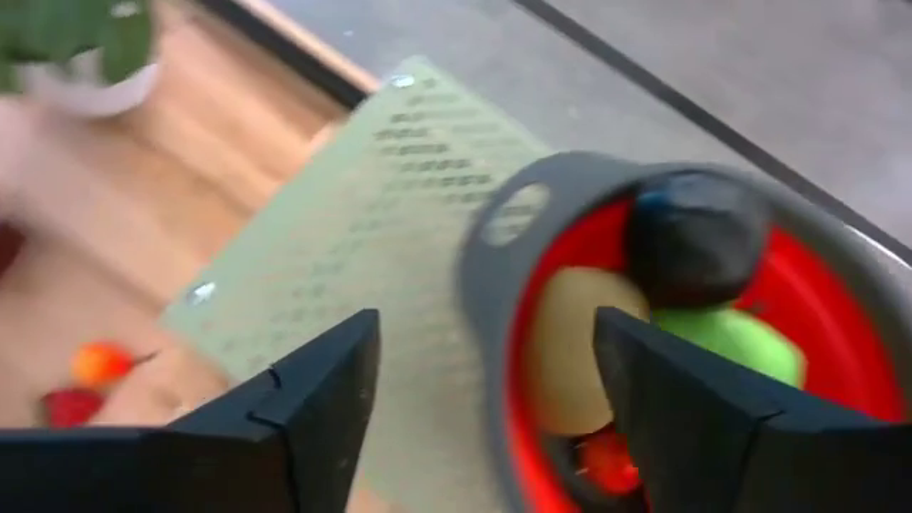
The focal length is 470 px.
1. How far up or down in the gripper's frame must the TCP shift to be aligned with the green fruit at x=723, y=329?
4.1 centimetres down
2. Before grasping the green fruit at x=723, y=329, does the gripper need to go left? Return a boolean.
false
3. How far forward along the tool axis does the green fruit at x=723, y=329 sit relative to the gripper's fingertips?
7.2 centimetres
